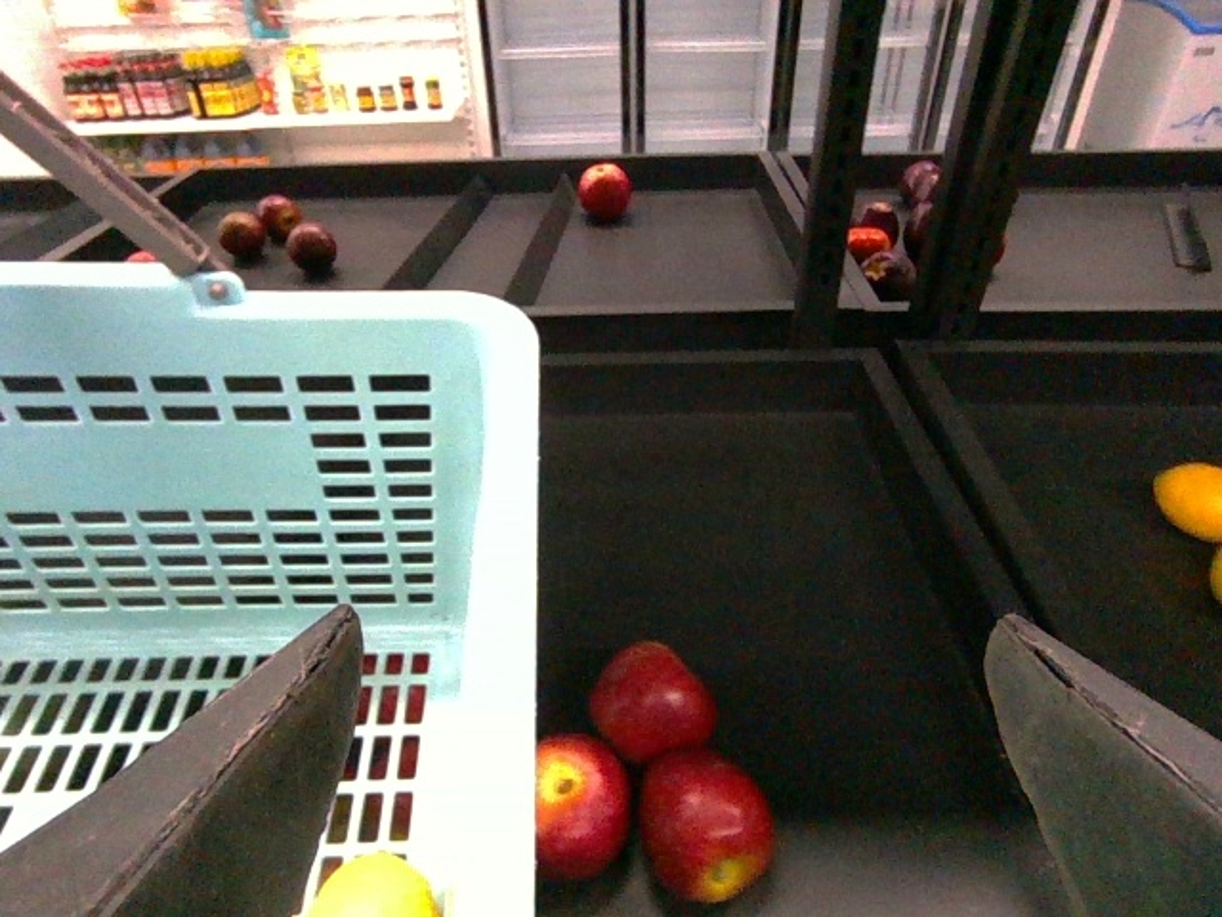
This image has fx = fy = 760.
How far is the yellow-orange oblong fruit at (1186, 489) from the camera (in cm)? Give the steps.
Actual size ≈ 6.7 cm
Edge pixels: (1186, 463), (1186, 533)
Size in the image = 533 - 463 = 70 px
Depth = focal length * actual size / size in the image = 760 * 6.7 / 70 = 72.7 cm
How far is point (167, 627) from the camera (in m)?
0.393
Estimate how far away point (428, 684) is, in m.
0.386
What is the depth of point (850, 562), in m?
0.681
